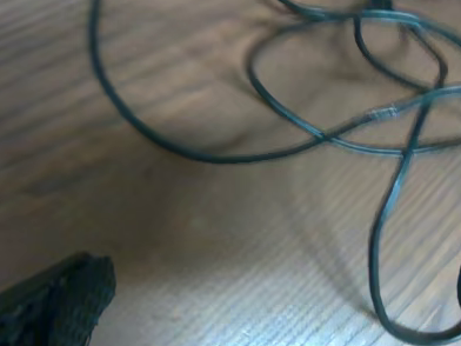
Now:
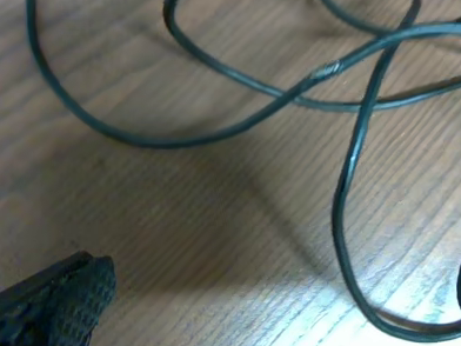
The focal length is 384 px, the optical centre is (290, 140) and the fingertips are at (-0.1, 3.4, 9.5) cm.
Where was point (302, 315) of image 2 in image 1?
[319, 333]
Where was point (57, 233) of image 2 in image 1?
[99, 236]
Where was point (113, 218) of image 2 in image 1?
[156, 225]
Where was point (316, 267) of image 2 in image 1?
[334, 288]
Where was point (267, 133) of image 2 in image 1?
[301, 163]
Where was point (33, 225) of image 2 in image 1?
[76, 224]
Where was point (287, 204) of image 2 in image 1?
[313, 230]
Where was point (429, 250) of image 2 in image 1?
[427, 283]
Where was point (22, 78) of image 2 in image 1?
[80, 82]
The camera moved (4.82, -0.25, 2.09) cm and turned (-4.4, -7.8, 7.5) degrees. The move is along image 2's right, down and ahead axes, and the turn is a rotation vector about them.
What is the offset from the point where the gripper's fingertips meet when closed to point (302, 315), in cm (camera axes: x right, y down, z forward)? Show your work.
Match in image 1: (319, 333)
Lens distortion: small
Corrected for the turn = (319, 333) rotated by (4.4, 7.8, -7.5) degrees = (393, 293)
Shift in x = 393 - 302 = 91 px
Pixels from centre = 393 - 290 = 103 px
Depth = (focal length * move right - pixels from centre * move ahead) / shift = (384 * 4.82 - 103 * 2.09) / 91 = (1850.88 - 215.27) / 91 = 1635.61 / 91 = 18.0 cm
Right of the camera = (x - centre x) * depth / focal length = (302 - 290) * 18.0 / 384 = 0.6 cm
Down from the camera = (y - centre y) * depth / focal length = (315 - 140) * 18.0 / 384 = 8.2 cm
Offset = (right, down, depth) - fingertips = (0.6, 8.2, 18.0) - (-0.1, 3.4, 9.5) = (0.7, 4.8, 8.5) cm
Between the fingers? no
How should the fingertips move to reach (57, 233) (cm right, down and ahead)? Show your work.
Match in image 1: (99, 236)
Lens distortion: small
Corrected for the turn = (99, 236) rotated by (4.4, 7.8, -7.5) degrees = (174, 220)
Shift in x = 174 - 57 = 117 px
Pixels from centre = 174 - 290 = -116 px
Depth = (focal length * move right - pixels from centre * move ahead) / shift = (384 * 4.82 - (-116) * 2.09) / 117 = (1850.88 - (-242.44)) / 117 = 2093.32 / 117 = 17.9 cm
Right of the camera: about -11.0 cm
Down from the camera: about 4.4 cm
Offset = (right, down, depth) - fingertips = (-11.0, 4.4, 17.9) - (-0.1, 3.4, 9.5) = (-10.9, 1.0, 8.4) cm
Between the fingers? no
